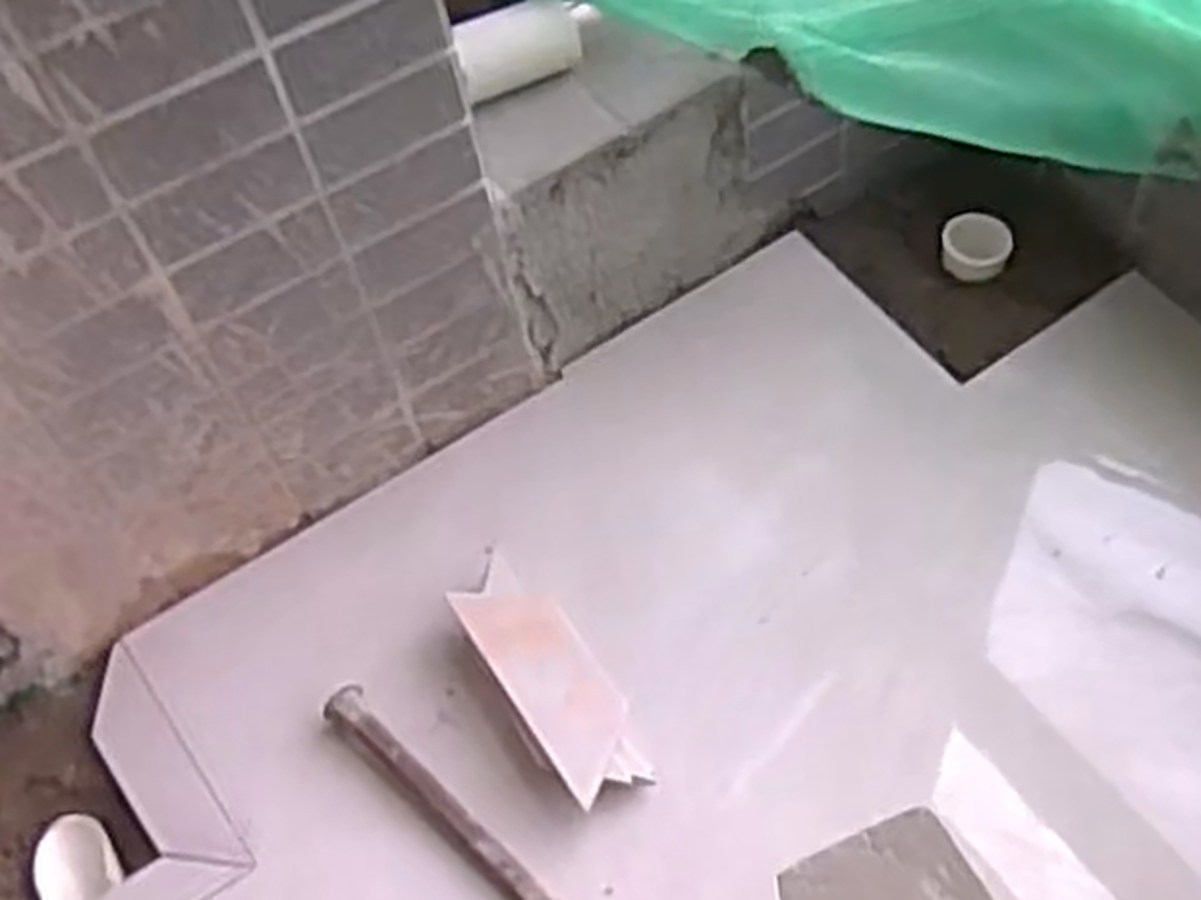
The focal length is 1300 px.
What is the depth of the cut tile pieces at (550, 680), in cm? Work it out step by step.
Edge pixels: (490, 551), (646, 786)
Actual size ≈ 18.6 cm
Apparent size = sqrt((646 - 490)^2 + (786 - 551)^2) = 282 px
Distance = focal length * actual size / apparent size = 1300 * 18.6 / 282 = 85.7 cm
